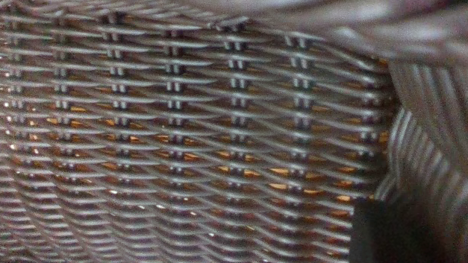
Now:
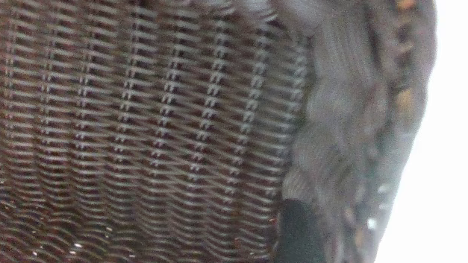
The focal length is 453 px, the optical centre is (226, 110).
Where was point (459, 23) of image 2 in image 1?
out of view
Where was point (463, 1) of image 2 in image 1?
out of view
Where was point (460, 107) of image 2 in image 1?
out of view
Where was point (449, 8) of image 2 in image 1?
out of view
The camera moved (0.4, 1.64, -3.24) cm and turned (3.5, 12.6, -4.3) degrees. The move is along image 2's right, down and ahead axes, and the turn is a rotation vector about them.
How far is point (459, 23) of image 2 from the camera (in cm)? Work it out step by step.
Same point in image 1: out of view, so can't triangulate
Depth: about 24.3 cm
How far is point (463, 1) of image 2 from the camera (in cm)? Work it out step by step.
Same point in image 1: out of view, so can't triangulate
Depth: about 24.0 cm
